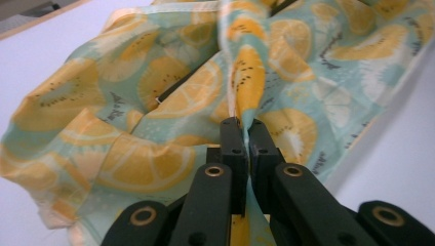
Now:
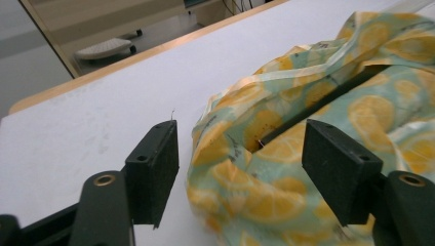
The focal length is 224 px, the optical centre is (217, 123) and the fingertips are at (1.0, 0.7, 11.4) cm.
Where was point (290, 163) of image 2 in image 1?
[186, 116]
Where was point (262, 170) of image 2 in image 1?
[149, 132]
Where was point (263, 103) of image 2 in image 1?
[158, 47]
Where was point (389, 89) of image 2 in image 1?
[305, 12]
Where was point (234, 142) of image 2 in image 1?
[117, 101]
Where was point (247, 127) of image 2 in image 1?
[141, 81]
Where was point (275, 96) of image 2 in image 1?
[175, 39]
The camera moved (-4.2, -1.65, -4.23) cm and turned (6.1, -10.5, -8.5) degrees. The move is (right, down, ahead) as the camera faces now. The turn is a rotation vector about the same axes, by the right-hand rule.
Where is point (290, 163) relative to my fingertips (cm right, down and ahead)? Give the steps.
Match in image 1: (186, 116)
Lens distortion: small
Corrected for the turn = (186, 116) rotated by (-6.1, 10.5, 8.5) degrees = (227, 138)
Parallax in x = 227 - 290 = -63 px
Pixels from centre = 227 - 217 = 10 px
Depth = (focal length × move right - pixels from centre × move ahead) / parallax = (224 × (-4.2) - 10 × (-4.23)) / (-63) = (-940.8 - (-42.3)) / (-63) = -898.5 / (-63) = 14.3 cm
Right of the camera = (x - centre x) × depth / focal length = (290 - 217) × 14.3 / 224 = 4.7 cm
Down from the camera = (y - centre y) × depth / focal length = (163 - 123) × 14.3 / 224 = 2.6 cm
Offset = (right, down, depth) - fingertips = (4.7, 2.6, 14.3) - (1.0, 0.7, 11.4) = (3.7, 1.9, 2.9) cm
Between the fingers? no
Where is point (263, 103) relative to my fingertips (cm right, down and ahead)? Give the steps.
Match in image 1: (158, 47)
Lens distortion: small
Corrected for the turn = (158, 47) rotated by (-6.1, 10.5, 8.5) degrees = (211, 70)
Parallax in x = 211 - 263 = -52 px
Pixels from centre = 211 - 217 = -6 px
Depth = (focal length × move right - pixels from centre × move ahead) / parallax = (224 × (-4.2) - (-6) × (-4.23)) / (-52) = (-940.8 - 25.38) / (-52) = -966.18 / (-52) = 18.6 cm
Right of the camera = (x - centre x) × depth / focal length = (263 - 217) × 18.6 / 224 = 3.8 cm
Down from the camera = (y - centre y) × depth / focal length = (103 - 123) × 18.6 / 224 = -1.7 cm
Offset = (right, down, depth) - fingertips = (3.8, -1.7, 18.6) - (1.0, 0.7, 11.4) = (2.8, -2.4, 7.2) cm
Between the fingers? no
